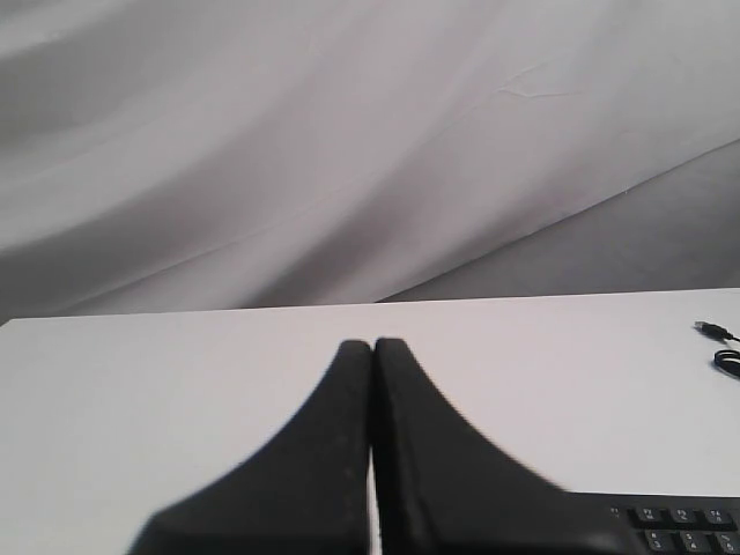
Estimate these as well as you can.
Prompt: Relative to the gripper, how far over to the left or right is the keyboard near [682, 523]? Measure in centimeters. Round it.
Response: 14 centimetres right, roughly.

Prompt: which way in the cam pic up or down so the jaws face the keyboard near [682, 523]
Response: Down, in its own frame.

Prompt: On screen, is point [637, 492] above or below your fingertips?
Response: In the image, point [637, 492] is below the fingertips.

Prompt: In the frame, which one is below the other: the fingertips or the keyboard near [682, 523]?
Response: In the frame, the keyboard near [682, 523] is below the fingertips.

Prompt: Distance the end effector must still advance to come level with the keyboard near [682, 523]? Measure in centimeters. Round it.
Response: About 10 centimetres.

